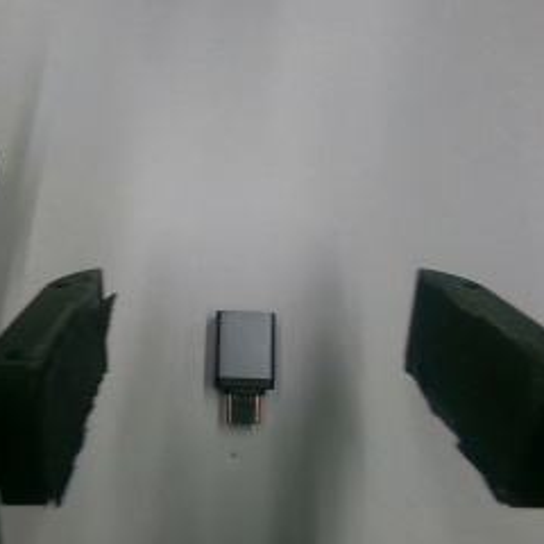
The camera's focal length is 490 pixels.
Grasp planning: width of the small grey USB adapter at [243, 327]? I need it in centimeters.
1.4 cm
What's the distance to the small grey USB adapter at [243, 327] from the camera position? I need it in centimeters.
11.8 cm
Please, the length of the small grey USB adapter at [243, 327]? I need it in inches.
1.0 in
